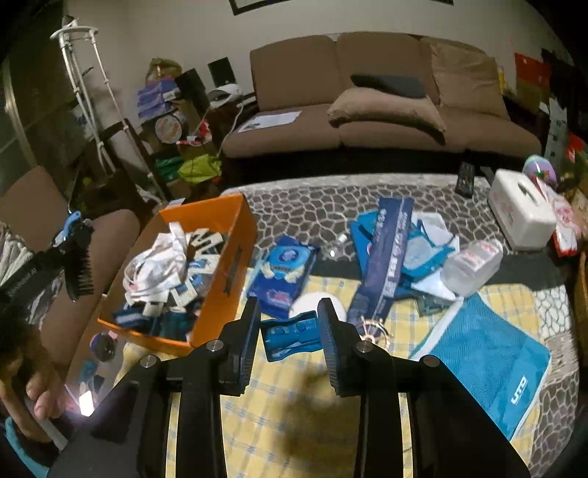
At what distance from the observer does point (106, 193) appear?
75.7 cm

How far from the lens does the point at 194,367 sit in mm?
65

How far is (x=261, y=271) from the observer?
37.9 cm

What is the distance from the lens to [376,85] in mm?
789

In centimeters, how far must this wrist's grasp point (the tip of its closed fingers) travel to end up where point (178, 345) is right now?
19.1

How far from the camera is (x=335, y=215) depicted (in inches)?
18.42

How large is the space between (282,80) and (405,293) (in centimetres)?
150.9

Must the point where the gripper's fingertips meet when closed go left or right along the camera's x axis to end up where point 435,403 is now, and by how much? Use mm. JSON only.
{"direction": "right", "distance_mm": 45}

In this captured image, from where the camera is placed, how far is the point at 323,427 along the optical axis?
8.11 inches

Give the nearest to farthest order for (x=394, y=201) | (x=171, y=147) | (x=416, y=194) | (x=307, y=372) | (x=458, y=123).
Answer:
(x=307, y=372)
(x=394, y=201)
(x=416, y=194)
(x=458, y=123)
(x=171, y=147)

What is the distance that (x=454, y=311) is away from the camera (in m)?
0.24

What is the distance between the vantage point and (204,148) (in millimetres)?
1180

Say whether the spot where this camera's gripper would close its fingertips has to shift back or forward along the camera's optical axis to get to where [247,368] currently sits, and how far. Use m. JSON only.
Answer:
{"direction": "back", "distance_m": 0.052}

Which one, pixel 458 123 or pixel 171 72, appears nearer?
pixel 458 123

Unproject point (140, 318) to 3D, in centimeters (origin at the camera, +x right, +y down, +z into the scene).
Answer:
(-25.5, 12.8, 31.5)

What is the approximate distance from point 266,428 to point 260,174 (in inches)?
45.06

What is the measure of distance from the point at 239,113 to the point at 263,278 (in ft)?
3.77

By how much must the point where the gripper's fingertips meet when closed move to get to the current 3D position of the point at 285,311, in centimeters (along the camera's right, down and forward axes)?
(-0.5, 6.1, 19.2)

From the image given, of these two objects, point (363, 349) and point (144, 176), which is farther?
point (144, 176)

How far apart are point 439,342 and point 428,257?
12.6 cm

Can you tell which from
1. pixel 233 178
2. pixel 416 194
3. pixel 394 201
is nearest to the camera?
pixel 394 201

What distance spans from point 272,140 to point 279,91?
614 mm

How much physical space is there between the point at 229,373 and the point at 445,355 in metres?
0.28

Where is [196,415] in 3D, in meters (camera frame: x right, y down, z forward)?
(-0.026, 0.048, 0.046)

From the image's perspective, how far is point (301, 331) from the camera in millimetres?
114

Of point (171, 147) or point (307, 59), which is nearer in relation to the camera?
point (307, 59)

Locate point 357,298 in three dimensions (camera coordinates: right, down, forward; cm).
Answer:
(9.5, 7.4, 29.5)
